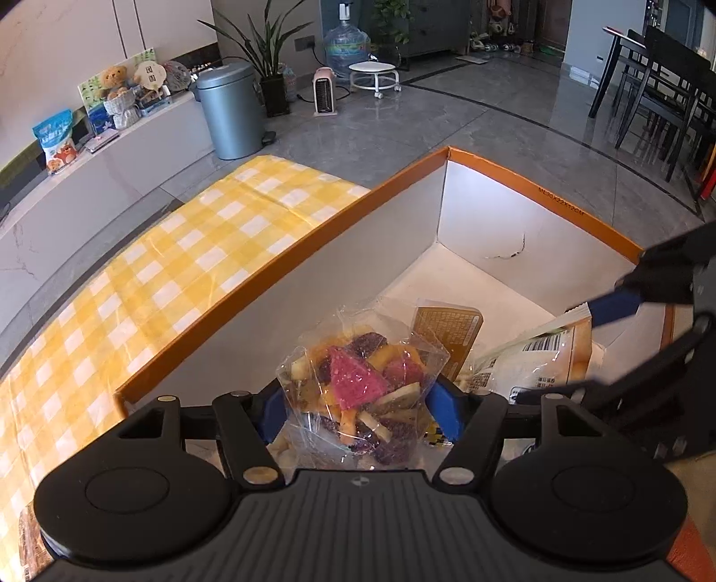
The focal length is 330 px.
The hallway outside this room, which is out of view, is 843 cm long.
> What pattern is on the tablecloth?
It has a yellow and white checked pattern.
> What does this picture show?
A black gripper holds a clear bag of colourful dried pieces over an open box on a table, with a room with a grey floor in the background.
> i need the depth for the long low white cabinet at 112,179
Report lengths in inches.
39.1
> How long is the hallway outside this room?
The hallway is 843 cm long.
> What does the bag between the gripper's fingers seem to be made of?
It seems to be made of clear plastic.
